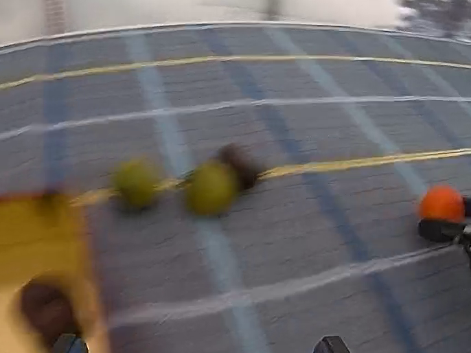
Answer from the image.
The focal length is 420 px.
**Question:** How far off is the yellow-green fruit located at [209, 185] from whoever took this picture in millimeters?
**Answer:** 288 mm

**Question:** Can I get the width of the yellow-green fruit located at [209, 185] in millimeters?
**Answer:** 35 mm

